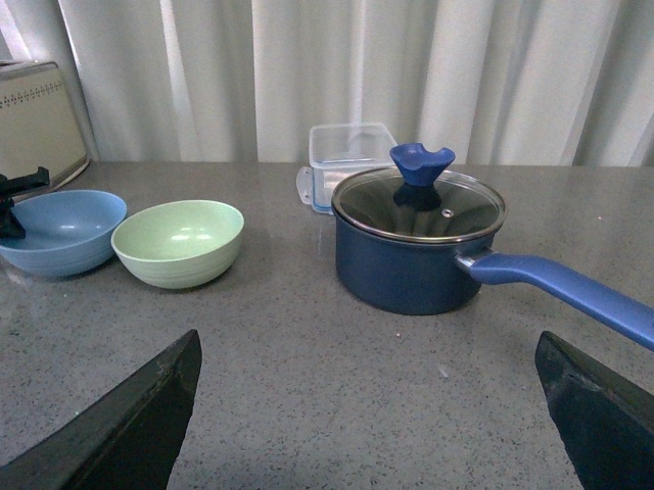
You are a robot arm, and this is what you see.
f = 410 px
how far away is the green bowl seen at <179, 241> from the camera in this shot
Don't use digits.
Forty-nine centimetres.
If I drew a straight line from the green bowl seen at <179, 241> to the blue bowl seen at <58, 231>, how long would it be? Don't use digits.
Sixteen centimetres.
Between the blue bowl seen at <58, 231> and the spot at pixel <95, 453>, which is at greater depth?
The blue bowl seen at <58, 231>.
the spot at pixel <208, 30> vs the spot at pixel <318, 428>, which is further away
The spot at pixel <208, 30>.
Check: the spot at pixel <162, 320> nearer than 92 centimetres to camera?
Yep.
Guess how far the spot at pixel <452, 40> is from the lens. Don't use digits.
Sixty-five centimetres.
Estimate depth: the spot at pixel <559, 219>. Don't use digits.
Fifty-seven centimetres.
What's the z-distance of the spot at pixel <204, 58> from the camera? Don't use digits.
Sixty-eight centimetres.
